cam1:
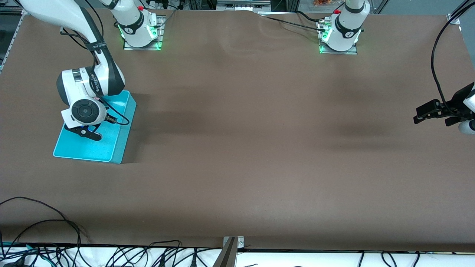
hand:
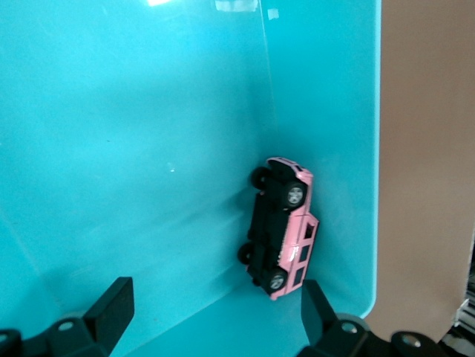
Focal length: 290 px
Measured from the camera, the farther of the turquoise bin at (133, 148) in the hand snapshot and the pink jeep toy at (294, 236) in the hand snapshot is the pink jeep toy.
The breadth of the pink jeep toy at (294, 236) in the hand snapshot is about 6.1 centimeters.
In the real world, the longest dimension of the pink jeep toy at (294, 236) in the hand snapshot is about 12.0 centimeters.
